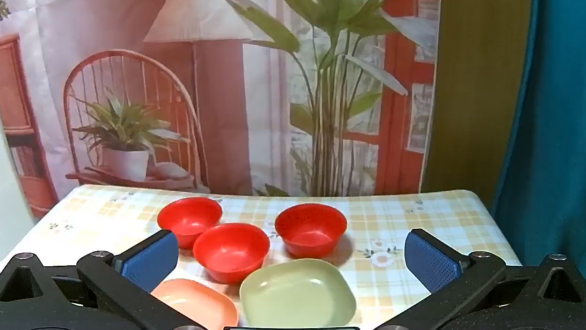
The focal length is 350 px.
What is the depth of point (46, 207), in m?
0.979
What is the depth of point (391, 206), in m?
0.699
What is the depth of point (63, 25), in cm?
71.5
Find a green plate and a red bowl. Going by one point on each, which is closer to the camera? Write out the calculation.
Green plate: pixel (306, 292), depth ≈ 49.2 cm
Red bowl: pixel (231, 250), depth ≈ 56.8 cm
Compare the depths: 49.2 < 56.8
Closer: green plate
